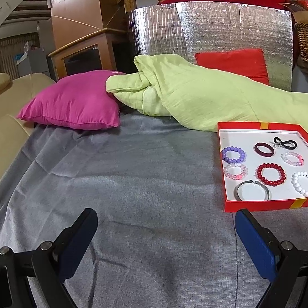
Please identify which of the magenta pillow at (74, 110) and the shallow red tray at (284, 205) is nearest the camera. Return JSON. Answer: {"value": "shallow red tray"}
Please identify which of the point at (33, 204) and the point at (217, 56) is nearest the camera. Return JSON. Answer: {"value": "point at (33, 204)"}
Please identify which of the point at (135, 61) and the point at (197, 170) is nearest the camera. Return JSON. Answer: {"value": "point at (197, 170)"}
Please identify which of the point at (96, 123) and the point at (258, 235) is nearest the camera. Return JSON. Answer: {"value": "point at (258, 235)"}
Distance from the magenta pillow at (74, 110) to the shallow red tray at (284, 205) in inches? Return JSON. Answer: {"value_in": 23.9}
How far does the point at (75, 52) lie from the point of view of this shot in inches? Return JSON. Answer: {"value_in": 31.1}
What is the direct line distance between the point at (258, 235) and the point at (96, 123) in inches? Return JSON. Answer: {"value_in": 20.7}
